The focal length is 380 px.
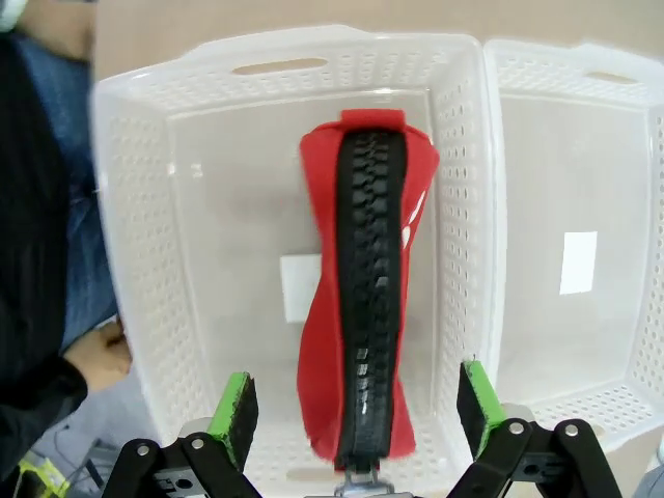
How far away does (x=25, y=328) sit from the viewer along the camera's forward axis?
23.9 cm

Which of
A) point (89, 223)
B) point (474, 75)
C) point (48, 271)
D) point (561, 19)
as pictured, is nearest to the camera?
point (474, 75)

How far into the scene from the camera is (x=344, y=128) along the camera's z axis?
0.527 feet

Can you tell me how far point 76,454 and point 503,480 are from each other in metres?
2.167

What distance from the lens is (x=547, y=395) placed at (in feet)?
0.928

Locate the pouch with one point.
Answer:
(316, 342)

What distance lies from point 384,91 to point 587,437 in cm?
22.5

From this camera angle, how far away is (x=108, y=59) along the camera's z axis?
0.752 feet

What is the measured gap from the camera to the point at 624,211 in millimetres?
245

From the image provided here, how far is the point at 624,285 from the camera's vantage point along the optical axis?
0.259 meters

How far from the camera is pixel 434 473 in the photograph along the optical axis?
23.3cm

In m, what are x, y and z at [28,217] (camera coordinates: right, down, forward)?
(-0.240, -0.029, 0.228)

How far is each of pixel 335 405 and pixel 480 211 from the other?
12.7 centimetres

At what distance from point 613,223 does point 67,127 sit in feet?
1.583

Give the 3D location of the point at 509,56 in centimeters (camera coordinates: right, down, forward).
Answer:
(9.6, -10.5, 16.5)

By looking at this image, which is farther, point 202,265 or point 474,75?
point 202,265

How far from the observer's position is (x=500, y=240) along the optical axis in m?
0.181

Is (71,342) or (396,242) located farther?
(71,342)
